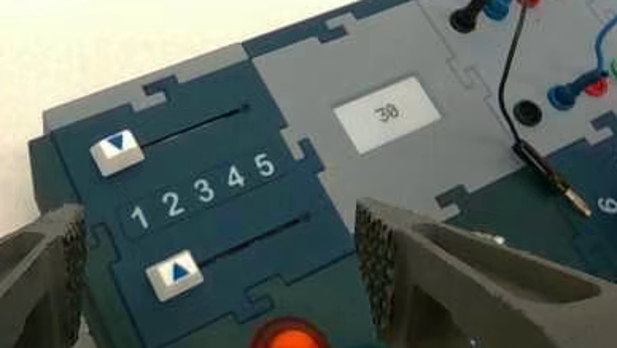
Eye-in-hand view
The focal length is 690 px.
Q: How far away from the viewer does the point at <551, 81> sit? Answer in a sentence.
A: The distance from the camera to the point at <551, 81> comes out to 36.7 centimetres.
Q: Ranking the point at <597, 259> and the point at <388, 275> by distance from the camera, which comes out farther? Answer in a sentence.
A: Comparing the point at <388, 275> and the point at <597, 259>, the more distant object is the point at <597, 259>.
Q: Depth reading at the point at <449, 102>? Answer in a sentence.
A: The depth at the point at <449, 102> is 34.3 centimetres.
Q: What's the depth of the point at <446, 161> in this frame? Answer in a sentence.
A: From the lens, the point at <446, 161> is about 33.0 centimetres away.
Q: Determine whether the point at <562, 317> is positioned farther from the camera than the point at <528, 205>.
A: no
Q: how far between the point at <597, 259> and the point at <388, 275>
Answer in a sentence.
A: As the crow flies, the point at <597, 259> to the point at <388, 275> is 23.4 centimetres.
